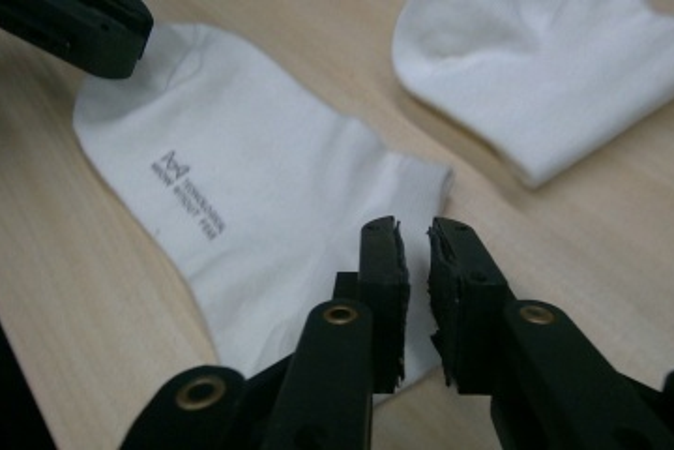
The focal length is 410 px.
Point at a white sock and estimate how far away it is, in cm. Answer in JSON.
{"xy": [249, 175], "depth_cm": 15.6}
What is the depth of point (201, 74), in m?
0.18
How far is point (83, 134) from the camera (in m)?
0.17
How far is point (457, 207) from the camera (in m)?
0.14
